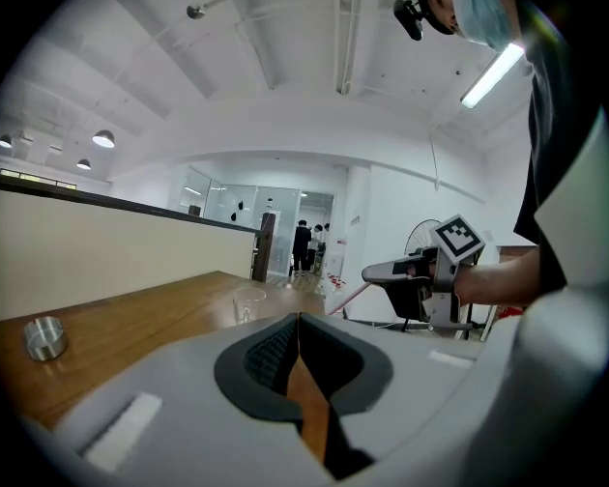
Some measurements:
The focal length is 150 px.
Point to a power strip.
I can't find the power strip in this picture.
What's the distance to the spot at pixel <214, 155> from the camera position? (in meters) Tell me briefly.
Around 1.88 m.
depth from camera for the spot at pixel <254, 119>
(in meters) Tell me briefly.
Looks like 1.77 m.
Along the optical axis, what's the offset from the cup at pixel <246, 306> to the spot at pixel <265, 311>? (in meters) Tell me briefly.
That's about 0.15 m.
